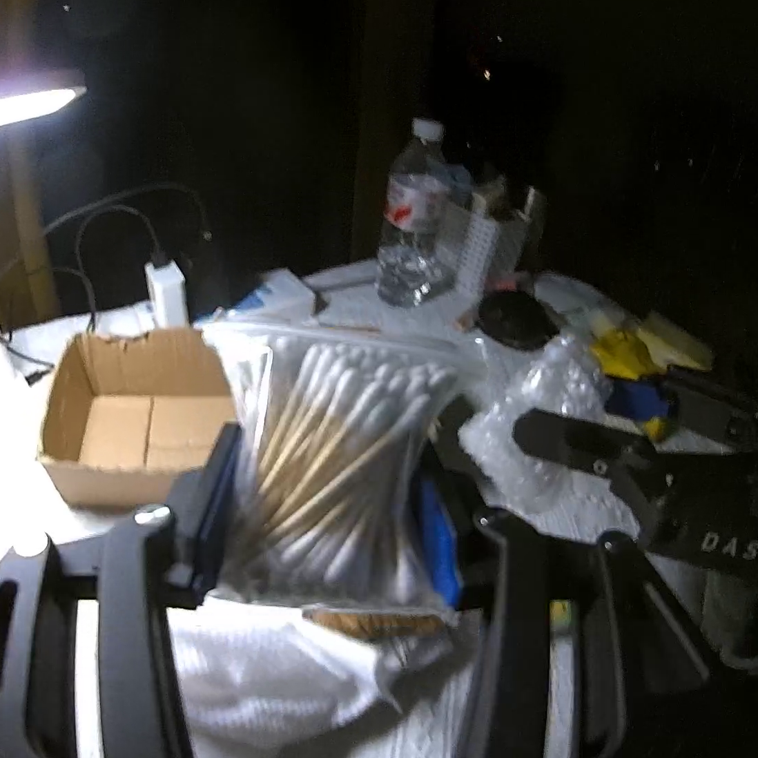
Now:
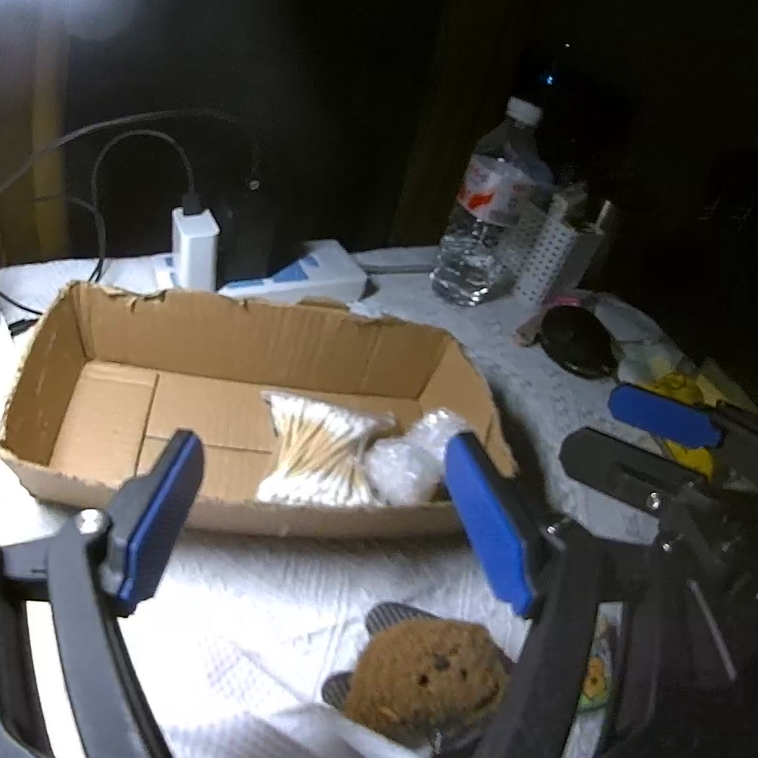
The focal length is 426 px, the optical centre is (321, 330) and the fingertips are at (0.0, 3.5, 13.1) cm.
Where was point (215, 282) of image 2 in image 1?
[188, 318]
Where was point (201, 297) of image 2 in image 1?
[178, 332]
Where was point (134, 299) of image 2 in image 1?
[125, 341]
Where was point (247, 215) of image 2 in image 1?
[205, 262]
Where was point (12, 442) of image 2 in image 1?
[49, 451]
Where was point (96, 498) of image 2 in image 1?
[119, 490]
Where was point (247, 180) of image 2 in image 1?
[201, 233]
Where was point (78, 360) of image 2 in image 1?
[87, 394]
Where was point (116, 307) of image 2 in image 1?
[111, 350]
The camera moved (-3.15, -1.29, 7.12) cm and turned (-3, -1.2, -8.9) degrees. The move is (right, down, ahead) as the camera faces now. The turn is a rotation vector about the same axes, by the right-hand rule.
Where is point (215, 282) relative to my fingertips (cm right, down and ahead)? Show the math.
Match in image 1: (188, 318)
Lens distortion: too large to triangulate
Depth by eye ≈ 32.8 cm
Right of the camera ≈ -8.4 cm
Down from the camera ≈ -3.9 cm
Offset = (right, down, depth) − fingertips = (-8.4, -3.9, 32.8) − (0.0, 3.5, 13.1) = (-8.4, -7.4, 19.7) cm
Between the fingers? no
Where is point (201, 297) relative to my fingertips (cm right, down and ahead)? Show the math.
Match in image 1: (178, 332)
Lens distortion: too large to triangulate
Depth by eye ≈ 24.9 cm
Right of the camera ≈ -7.2 cm
Down from the camera ≈ -2.0 cm
Offset = (right, down, depth) − fingertips = (-7.2, -2.0, 24.9) − (0.0, 3.5, 13.1) = (-7.2, -5.5, 11.8) cm
Between the fingers? no
